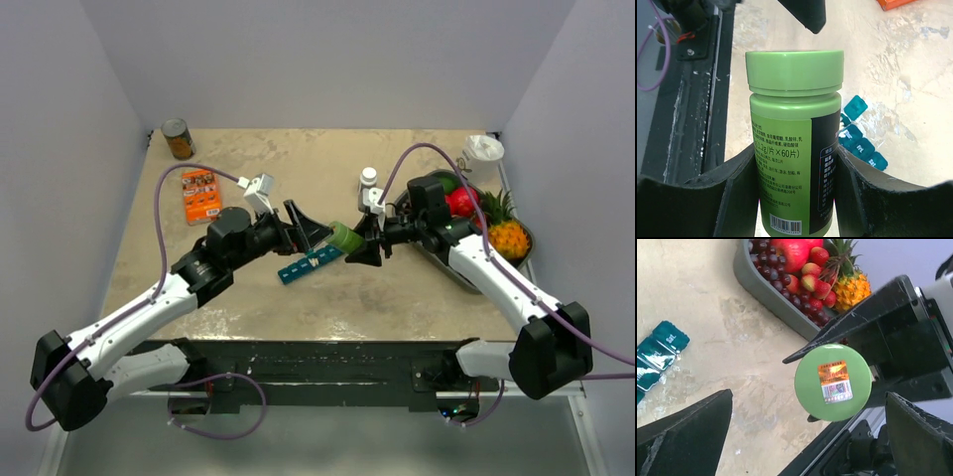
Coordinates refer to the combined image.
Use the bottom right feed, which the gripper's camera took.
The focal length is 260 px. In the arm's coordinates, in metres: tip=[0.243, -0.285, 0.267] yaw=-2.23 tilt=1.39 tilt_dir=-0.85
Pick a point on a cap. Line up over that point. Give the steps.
Cap: at (833, 382)
Where the gripper would land: (652, 440)
Error right in the image ≈ 0.021 m
Error up in the image ≈ 0.012 m
Image right, in the arm's axes = (cos(yaw), sin(yaw)) = (cos(-2.23), sin(-2.23)) = (-0.612, -0.790)
Image up, in the arm's axes = (-sin(yaw), cos(yaw)) = (0.790, -0.612)
Move = error right * image right + error up * image up = 0.021 * (-0.612, -0.790) + 0.012 * (0.790, -0.612) = (-0.003, -0.024) m
Goal = tip + move = (0.243, -0.285) + (-0.003, -0.024) = (0.240, -0.309) m
Distance to move = sqrt((-0.003)^2 + (-0.024)^2) = 0.024 m
Already lined up (within 0.02 m)? 0.024 >= 0.02, so no
